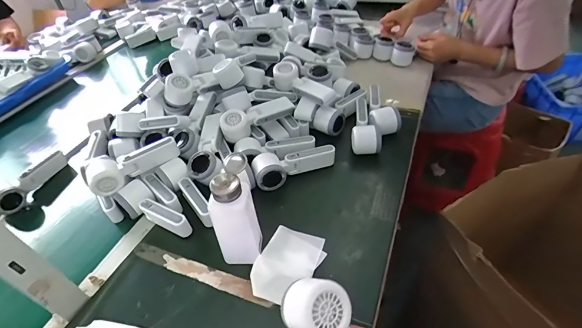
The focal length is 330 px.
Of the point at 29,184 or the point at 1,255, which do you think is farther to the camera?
the point at 29,184

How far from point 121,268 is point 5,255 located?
7.03 inches

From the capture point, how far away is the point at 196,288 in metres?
0.51

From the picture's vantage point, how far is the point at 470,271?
2.344 feet

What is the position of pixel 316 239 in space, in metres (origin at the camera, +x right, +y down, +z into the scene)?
(0.042, 0.127, 0.560)

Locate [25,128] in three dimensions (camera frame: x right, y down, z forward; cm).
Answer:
(-79.7, -10.5, 99.4)

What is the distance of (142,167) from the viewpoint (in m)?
0.63

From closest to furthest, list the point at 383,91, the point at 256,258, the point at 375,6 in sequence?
1. the point at 256,258
2. the point at 383,91
3. the point at 375,6

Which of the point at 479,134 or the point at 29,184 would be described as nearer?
the point at 29,184

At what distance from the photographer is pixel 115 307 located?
49.4 centimetres

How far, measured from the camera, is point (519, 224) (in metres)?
0.96

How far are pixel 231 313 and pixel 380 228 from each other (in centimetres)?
27.7

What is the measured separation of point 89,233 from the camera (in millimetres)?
627

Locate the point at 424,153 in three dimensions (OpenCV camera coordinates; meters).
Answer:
(0.479, -0.037, 1.187)

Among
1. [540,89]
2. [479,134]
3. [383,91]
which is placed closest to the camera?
[383,91]

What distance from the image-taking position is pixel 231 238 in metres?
0.49

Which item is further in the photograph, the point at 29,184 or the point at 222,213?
the point at 29,184

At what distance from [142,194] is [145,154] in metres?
0.08

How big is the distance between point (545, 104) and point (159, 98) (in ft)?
5.88

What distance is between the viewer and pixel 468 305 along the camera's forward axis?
2.425 feet

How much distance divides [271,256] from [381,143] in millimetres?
328

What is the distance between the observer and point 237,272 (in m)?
0.52

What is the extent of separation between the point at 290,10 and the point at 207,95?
63.9cm
